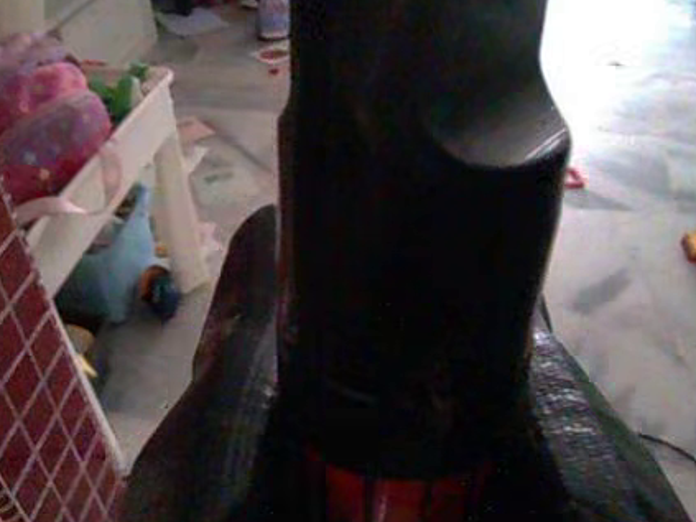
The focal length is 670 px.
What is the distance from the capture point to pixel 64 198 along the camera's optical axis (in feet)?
2.513

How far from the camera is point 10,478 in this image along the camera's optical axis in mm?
607

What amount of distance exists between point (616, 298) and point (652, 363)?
146mm

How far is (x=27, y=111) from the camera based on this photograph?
74.5cm

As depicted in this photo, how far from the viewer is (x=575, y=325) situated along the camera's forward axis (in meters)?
1.109

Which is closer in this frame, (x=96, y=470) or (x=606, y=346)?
(x=96, y=470)

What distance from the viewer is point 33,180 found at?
0.755m

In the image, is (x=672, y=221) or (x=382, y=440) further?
(x=672, y=221)

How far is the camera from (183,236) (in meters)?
1.130

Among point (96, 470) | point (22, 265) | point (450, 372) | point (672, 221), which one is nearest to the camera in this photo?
point (450, 372)

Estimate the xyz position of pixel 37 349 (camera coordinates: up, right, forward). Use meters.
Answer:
(-0.087, -0.305, 0.645)

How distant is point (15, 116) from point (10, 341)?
27.6 cm

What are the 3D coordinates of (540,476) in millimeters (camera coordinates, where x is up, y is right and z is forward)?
(-19, 17, 59)

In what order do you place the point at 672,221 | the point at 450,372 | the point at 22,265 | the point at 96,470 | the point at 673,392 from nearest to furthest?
1. the point at 450,372
2. the point at 22,265
3. the point at 96,470
4. the point at 673,392
5. the point at 672,221

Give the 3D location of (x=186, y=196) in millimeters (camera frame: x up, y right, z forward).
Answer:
(106, -269, 1109)

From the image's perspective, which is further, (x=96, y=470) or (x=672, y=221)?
(x=672, y=221)

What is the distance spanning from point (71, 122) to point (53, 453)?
1.248 feet

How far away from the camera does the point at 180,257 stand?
3.761 feet

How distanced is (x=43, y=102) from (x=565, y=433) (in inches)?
32.15

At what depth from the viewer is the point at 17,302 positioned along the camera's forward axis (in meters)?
0.611

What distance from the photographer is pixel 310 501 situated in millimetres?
67

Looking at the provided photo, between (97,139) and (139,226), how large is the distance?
0.318 m
